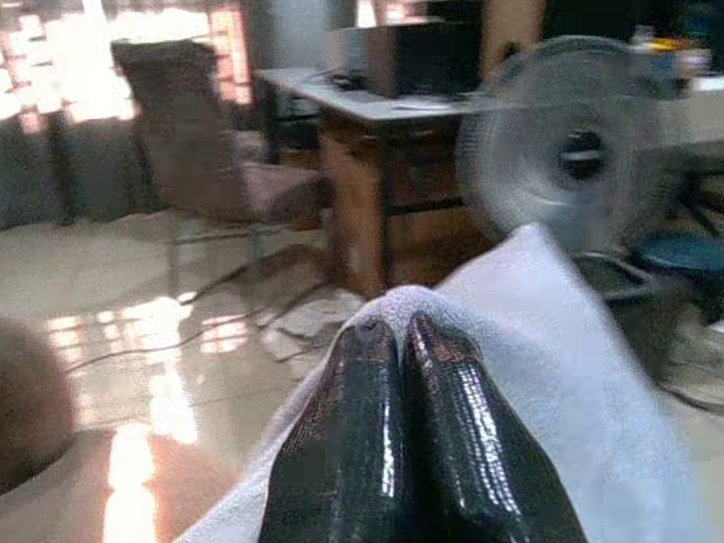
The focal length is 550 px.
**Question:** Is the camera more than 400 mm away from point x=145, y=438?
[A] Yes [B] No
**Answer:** A

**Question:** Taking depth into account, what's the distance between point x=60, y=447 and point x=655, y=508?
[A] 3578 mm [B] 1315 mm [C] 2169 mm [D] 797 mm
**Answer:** D

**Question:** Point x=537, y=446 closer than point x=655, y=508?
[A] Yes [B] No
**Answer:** A

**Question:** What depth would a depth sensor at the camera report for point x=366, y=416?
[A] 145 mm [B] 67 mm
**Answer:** B

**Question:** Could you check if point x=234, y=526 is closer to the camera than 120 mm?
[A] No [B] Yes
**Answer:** B

